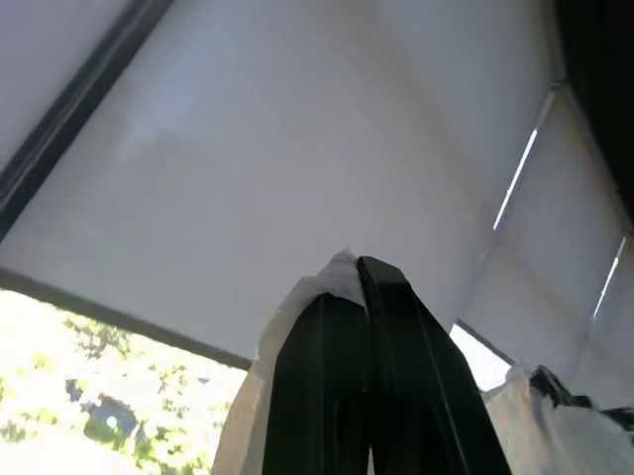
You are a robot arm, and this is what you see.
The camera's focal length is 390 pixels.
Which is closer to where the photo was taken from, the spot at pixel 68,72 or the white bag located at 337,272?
white bag located at 337,272

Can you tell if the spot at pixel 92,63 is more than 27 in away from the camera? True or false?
False.

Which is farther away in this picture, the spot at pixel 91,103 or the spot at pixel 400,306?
spot at pixel 91,103

